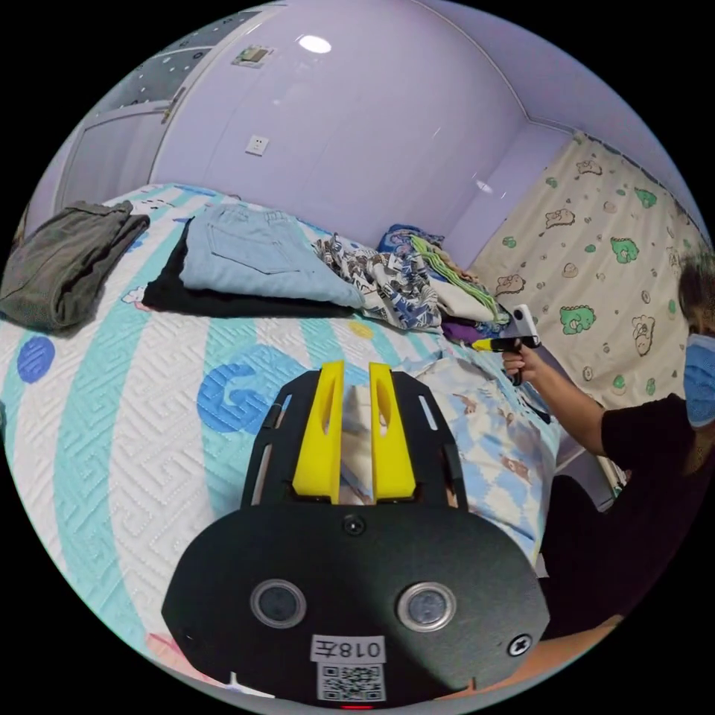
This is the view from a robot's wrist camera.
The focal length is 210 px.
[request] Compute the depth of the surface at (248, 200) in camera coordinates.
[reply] The depth is 92.5cm.
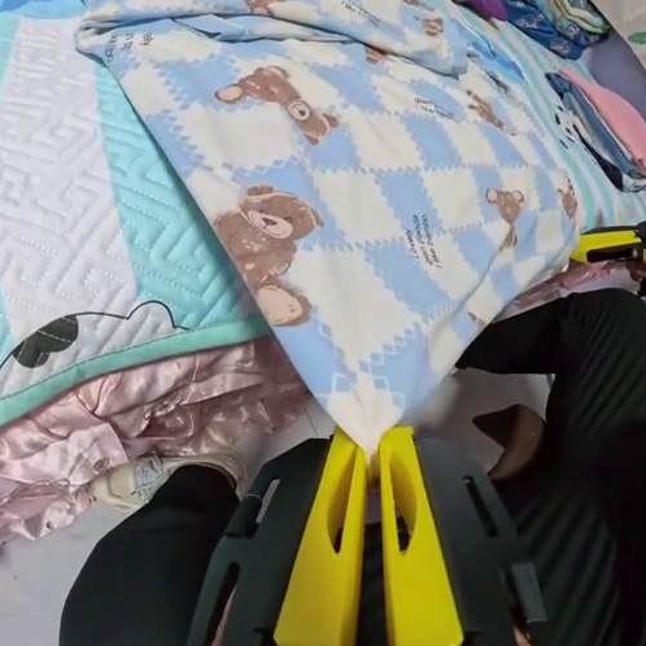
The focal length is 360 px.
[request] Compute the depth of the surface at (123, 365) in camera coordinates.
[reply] The depth is 26.4cm.
